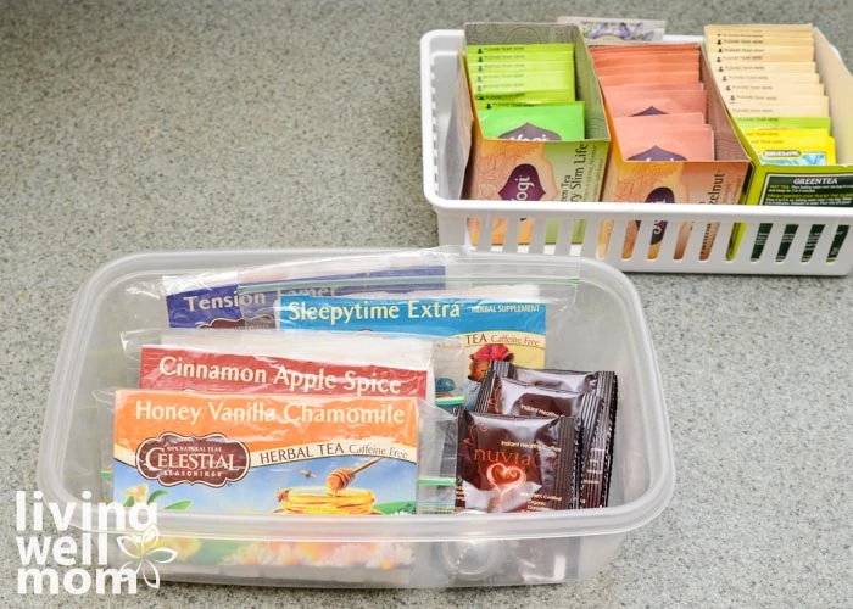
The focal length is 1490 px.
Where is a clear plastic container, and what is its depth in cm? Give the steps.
Location: (374, 537)
Edges: (43, 435), (672, 479)
Size in pixels = sqrt((672 - 43)^2 + (479 - 435)^2) = 631 px
Actual size: about 29.4 cm
Depth = focal length * actual size / size in pixels = 1490 * 29.4 / 631 = 69.4 cm
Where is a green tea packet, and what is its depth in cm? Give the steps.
Location: (534, 122)
Edges: (480, 123), (583, 122)
Size in pixels = sqrt((583 - 480)^2 + (123 - 122)^2) = 103 px
Actual size: about 5.9 cm
Depth = focal length * actual size / size in pixels = 1490 * 5.9 / 103 = 85.3 cm
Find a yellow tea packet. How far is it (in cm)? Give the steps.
Location: (760, 52)
Edges: (708, 52), (813, 52)
Size in pixels = 813 - 708 = 105 px
Actual size: about 6.4 cm
Depth = focal length * actual size / size in pixels = 1490 * 6.4 / 105 = 90.8 cm
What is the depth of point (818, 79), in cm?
91.1
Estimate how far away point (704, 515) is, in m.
0.752
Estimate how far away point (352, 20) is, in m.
1.032
